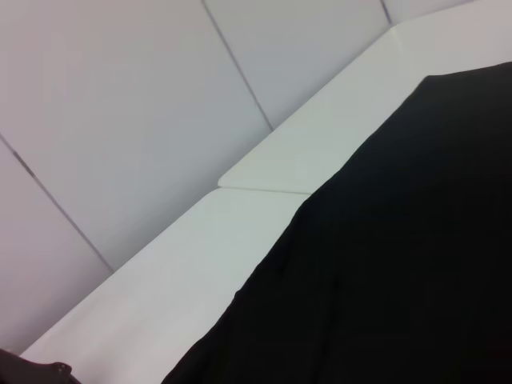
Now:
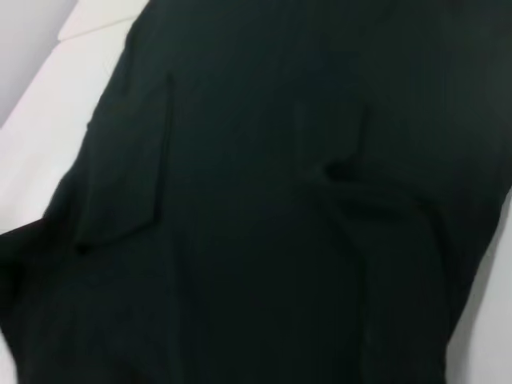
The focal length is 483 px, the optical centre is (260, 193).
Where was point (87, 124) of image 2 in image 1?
[233, 291]
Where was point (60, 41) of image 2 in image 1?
[219, 187]
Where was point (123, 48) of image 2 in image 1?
[286, 223]
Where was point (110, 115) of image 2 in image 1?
[261, 292]
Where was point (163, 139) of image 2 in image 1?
[321, 351]
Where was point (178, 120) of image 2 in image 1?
[342, 334]
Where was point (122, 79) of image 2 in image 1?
[281, 257]
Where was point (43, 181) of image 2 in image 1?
[172, 335]
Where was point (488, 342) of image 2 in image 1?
out of view
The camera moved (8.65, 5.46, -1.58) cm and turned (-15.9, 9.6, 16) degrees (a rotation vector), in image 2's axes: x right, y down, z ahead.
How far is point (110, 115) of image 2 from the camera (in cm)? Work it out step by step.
Match in image 1: (261, 292)
Lens distortion: small
With the camera's turn undone = (261, 292) rotated by (15.9, -9.6, -16) degrees = (189, 166)
Parallax in x = 189 - 110 = 79 px
Pixels from centre = 189 - 260 = -71 px
Depth = (focal length · move right - pixels from centre · move ahead) / parallax = (483 · 8.65 - (-71) · (-1.58)) / 79 = (4177.95 - 112.18) / 79 = 4065.77 / 79 = 51.5 cm
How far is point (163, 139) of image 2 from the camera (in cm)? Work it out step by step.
Match in image 1: (321, 351)
Lens distortion: small
With the camera's turn undone = (321, 351) rotated by (15.9, -9.6, -16) degrees = (260, 202)
Parallax in x = 260 - 163 = 97 px
Pixels from centre = 260 - 260 = 0 px
Depth = (focal length · move right - pixels from centre · move ahead) / parallax = (483 · 8.65 - 0 · (-1.58)) / 97 = (4177.95 - 0) / 97 = 4177.95 / 97 = 43.1 cm
